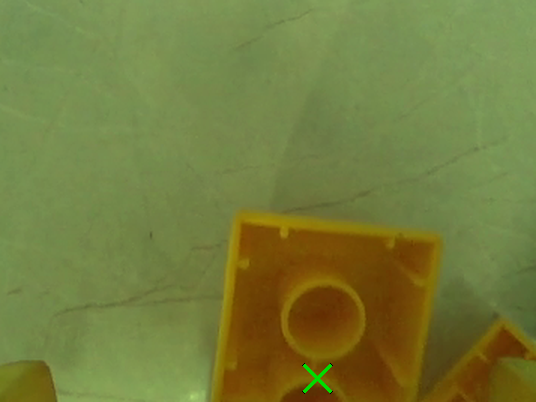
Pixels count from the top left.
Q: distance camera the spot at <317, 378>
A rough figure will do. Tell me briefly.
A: About 9 centimetres.
